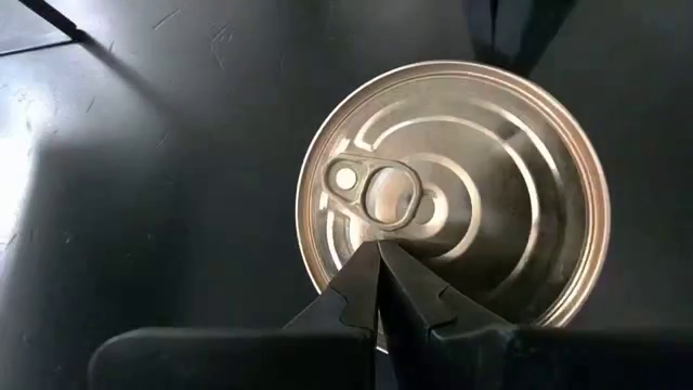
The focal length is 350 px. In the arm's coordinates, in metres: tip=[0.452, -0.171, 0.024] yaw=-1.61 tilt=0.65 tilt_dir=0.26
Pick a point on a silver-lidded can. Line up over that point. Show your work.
Silver-lidded can: at (450, 168)
Where the gripper would land: (390, 265)
Offset right in the picture ≈ 0.025 m
Offset up in the picture ≈ 0.032 m
Picture right, in the arm's axes = (cos(yaw), sin(yaw)) = (cos(-1.61), sin(-1.61)) = (-0.039, -0.999)
Picture up, in the arm's axes = (-sin(yaw), cos(yaw)) = (0.999, -0.039)
Move = offset right × picture right + offset up × picture up = 0.025 × (-0.039, -0.999) + 0.032 × (0.999, -0.039) = (0.031, -0.026) m
New position = tip + move = (0.452, -0.171) + (0.031, -0.026) = (0.483, -0.197) m
Distance to move = √(0.031² + (-0.026)²) = 0.040 m
Lined up before moving (within 0.02 m)? 0.040 ≥ 0.02, so no
